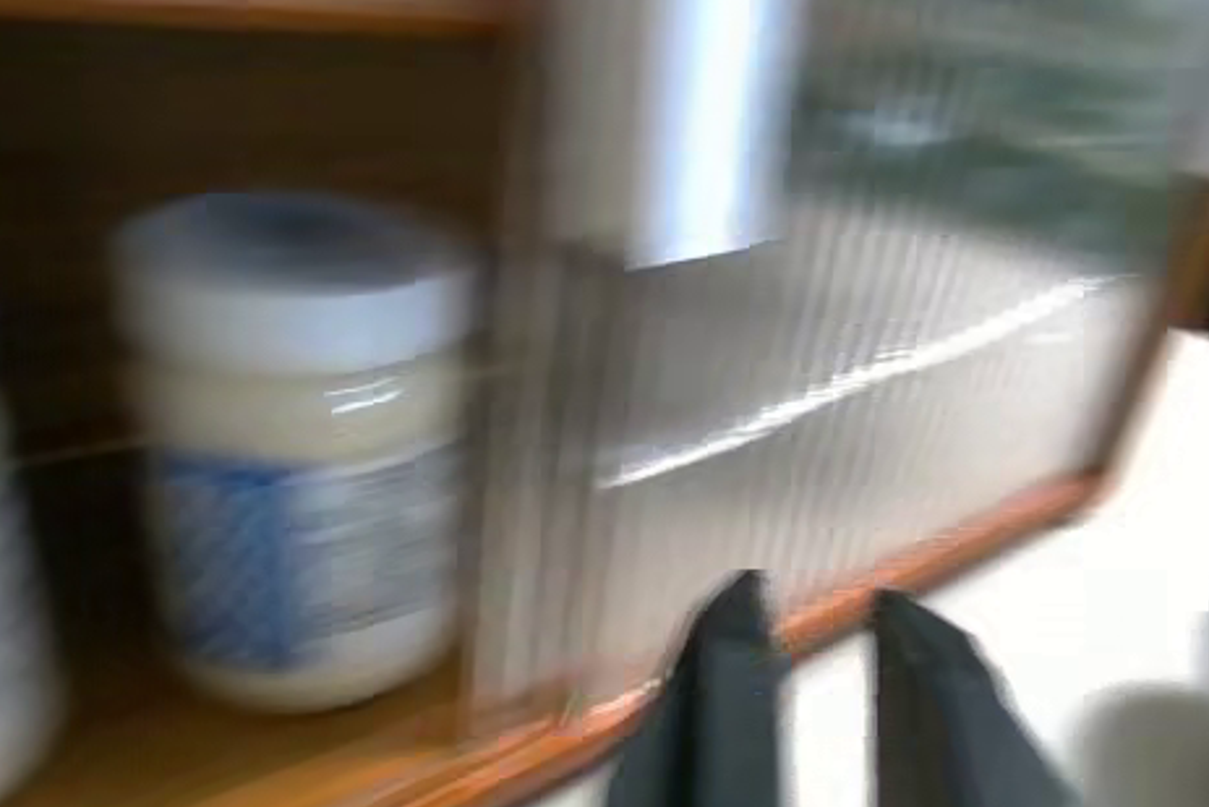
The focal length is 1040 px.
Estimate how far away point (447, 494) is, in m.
0.219
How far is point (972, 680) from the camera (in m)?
0.091
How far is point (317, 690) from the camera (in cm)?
22.9
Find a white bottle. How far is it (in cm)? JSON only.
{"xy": [298, 325], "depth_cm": 18.3}
